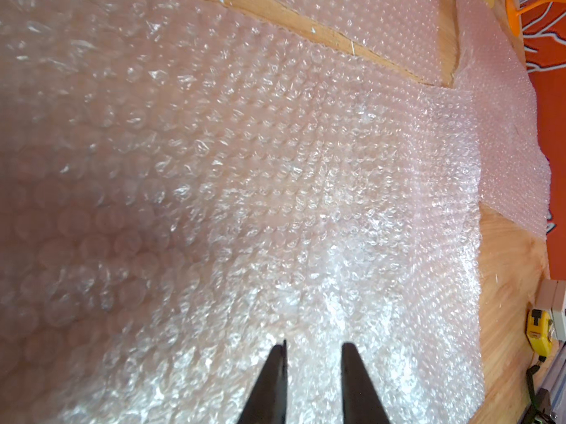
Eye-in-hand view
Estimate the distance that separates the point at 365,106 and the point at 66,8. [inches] Roughly 6.8 inches.
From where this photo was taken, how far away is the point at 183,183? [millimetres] 132 millimetres or so.
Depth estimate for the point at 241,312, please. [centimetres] Its depth is about 14.4 centimetres.
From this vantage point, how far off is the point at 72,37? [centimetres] 11.2 centimetres or so.
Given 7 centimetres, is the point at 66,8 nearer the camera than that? no
